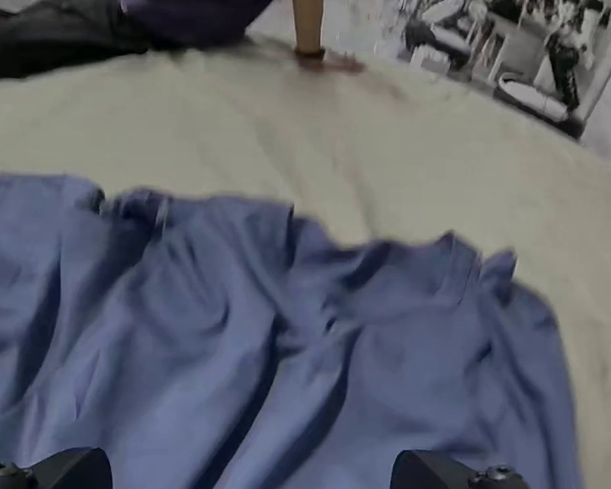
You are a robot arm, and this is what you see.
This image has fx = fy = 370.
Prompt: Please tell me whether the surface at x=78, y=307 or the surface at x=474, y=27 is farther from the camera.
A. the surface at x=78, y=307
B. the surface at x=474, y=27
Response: B.

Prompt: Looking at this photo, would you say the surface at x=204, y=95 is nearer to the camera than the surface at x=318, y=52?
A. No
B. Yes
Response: B.

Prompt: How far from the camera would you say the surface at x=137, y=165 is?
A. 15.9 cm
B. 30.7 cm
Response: B.

